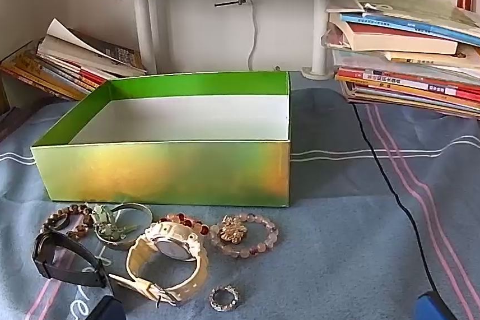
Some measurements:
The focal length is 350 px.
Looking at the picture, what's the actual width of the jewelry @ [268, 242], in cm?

5.9

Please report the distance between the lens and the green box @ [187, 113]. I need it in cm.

48.3

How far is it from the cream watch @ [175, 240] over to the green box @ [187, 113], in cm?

27.9

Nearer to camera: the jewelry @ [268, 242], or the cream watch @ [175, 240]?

cream watch

